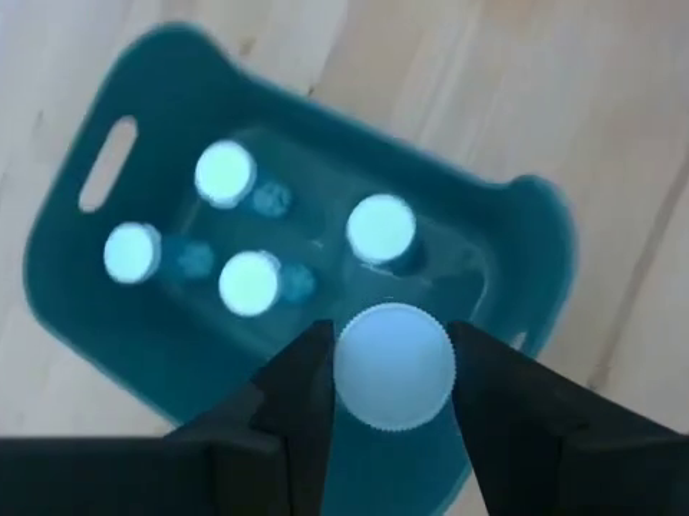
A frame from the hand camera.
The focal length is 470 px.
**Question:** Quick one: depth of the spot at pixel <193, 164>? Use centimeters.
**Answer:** 26.3 cm

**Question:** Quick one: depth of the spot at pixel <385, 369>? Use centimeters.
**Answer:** 9.7 cm

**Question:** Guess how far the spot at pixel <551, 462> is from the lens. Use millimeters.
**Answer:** 60 mm

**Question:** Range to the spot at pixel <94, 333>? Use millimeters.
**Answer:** 202 mm

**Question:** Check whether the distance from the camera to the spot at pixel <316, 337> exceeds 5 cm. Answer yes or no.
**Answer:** yes

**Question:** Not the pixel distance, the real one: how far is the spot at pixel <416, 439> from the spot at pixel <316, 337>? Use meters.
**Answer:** 0.134 m

